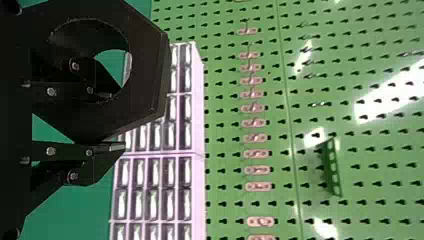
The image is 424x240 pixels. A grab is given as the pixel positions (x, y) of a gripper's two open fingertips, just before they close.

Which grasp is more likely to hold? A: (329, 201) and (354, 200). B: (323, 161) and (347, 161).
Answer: B

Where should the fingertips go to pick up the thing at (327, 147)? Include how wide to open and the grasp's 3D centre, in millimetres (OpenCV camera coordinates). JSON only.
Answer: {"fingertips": [[324, 171], [349, 174]], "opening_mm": 65, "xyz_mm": [342, 140, 592]}

